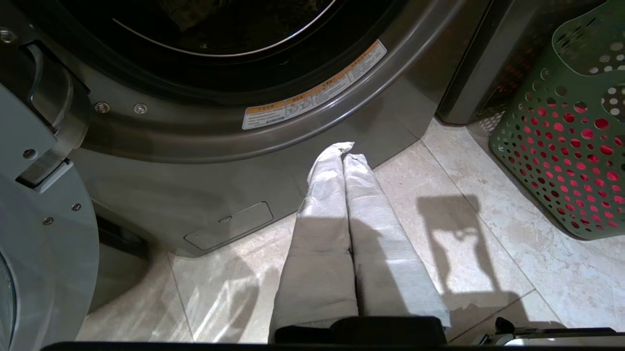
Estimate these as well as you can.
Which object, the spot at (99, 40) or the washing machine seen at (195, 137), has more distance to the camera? The washing machine seen at (195, 137) lies farther out.
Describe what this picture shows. A gripper with two pale, wrapped fingers points at the front of a dark grey front-loading machine with its round door open, on a light tiled floor beside a green basket with holes.
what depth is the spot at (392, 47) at It's about 47.1 centimeters away.
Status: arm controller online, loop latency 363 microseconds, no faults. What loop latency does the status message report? The reported loop latency is 363 microseconds.
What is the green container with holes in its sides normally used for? Holding and carrying laundry
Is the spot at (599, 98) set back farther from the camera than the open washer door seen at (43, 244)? yes
